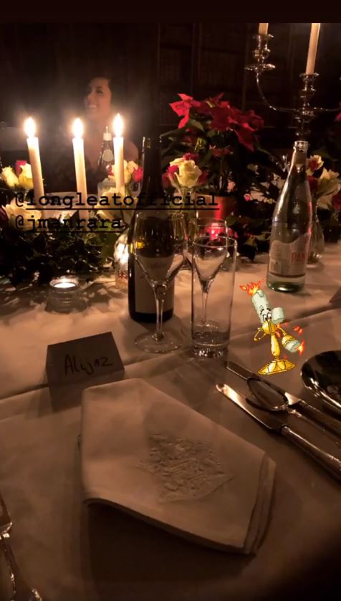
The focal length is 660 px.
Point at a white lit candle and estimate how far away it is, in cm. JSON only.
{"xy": [79, 165], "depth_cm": 109.1}
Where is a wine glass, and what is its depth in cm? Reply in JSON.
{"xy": [159, 266], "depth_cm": 85.2}
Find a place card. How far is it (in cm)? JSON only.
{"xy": [84, 361], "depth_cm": 79.6}
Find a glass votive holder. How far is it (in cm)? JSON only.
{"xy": [64, 294], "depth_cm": 98.5}
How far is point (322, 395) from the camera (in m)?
0.738
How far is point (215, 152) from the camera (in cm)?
117.9
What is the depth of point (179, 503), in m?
0.589
